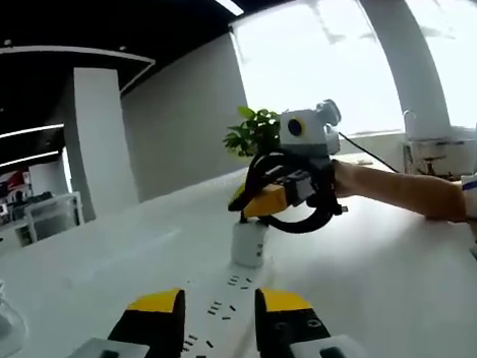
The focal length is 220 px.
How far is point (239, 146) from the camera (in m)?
1.042
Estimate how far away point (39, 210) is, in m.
1.078
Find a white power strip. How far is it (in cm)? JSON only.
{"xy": [217, 351], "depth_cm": 14.9}
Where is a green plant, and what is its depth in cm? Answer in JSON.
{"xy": [252, 137], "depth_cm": 94.0}
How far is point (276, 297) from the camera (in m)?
0.093
